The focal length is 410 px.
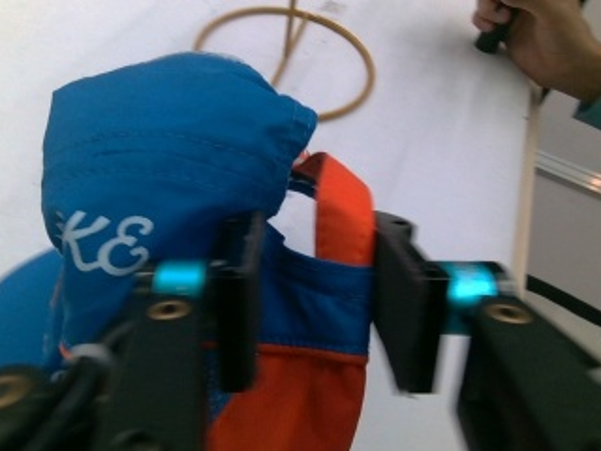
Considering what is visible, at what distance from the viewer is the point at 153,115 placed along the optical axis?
99mm

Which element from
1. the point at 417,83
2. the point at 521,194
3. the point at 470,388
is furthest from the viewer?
the point at 417,83

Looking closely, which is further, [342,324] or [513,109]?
[513,109]

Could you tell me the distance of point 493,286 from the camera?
0.255 ft

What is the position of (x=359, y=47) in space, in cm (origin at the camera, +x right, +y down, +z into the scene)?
(5.5, -16.7, 38.7)

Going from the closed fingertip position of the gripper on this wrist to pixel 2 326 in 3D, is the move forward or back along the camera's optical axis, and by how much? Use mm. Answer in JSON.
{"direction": "forward", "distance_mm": 66}

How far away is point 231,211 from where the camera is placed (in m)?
0.101

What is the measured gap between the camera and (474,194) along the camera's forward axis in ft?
1.014

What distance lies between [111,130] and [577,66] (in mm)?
417

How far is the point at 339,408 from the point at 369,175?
0.724ft

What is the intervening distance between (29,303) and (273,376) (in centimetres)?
14.9

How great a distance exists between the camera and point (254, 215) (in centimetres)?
10.3

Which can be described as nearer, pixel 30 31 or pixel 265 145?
pixel 265 145

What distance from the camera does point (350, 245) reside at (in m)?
0.101

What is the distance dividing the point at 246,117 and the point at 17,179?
0.222 meters

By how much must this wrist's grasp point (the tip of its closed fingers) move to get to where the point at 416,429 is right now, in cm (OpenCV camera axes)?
(5.7, 9.8, 10.0)

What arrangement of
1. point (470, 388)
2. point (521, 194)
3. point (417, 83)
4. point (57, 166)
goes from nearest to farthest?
1. point (470, 388)
2. point (57, 166)
3. point (521, 194)
4. point (417, 83)

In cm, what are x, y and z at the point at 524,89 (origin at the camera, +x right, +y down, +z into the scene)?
(21.0, -12.8, 39.5)

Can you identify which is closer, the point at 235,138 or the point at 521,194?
the point at 235,138

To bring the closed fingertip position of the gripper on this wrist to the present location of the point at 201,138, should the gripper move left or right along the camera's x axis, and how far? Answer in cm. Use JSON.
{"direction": "left", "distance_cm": 2.7}

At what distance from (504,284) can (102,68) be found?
0.343 meters

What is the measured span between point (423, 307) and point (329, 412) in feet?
0.145

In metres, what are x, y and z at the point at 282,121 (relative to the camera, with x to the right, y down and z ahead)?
(-0.005, -0.029, 0.115)

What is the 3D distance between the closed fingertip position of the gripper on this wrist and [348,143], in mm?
218

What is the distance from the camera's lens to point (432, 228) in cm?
28.6

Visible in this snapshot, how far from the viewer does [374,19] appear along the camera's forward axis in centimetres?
42.2

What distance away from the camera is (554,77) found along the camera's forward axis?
1.267 ft
